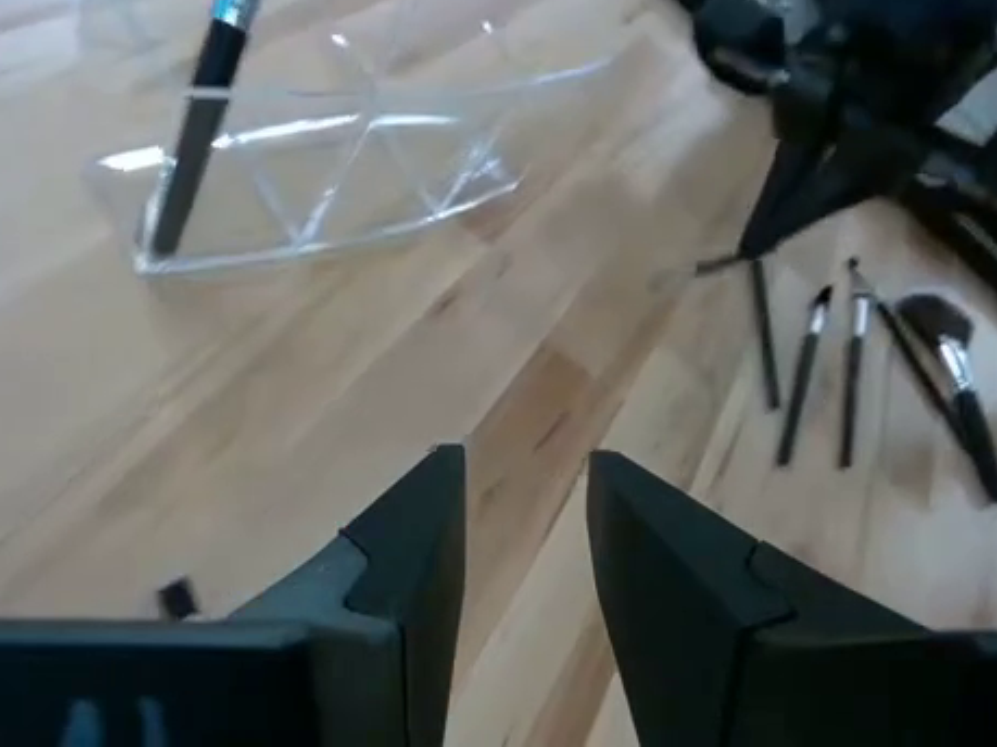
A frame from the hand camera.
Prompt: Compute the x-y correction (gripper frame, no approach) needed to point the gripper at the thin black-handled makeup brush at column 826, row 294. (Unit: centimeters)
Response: Right 20.3 cm and down 5.1 cm

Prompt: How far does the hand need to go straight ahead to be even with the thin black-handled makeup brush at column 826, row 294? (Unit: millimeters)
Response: About 322 mm

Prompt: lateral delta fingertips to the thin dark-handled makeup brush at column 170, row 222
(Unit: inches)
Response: Left 4.3 in

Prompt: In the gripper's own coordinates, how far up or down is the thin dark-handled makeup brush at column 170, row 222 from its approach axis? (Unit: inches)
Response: Up 0.8 in

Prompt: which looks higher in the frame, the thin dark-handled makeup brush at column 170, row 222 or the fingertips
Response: The thin dark-handled makeup brush at column 170, row 222

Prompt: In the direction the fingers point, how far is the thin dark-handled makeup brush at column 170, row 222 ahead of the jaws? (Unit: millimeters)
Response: About 133 mm

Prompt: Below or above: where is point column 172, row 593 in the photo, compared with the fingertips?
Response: Below

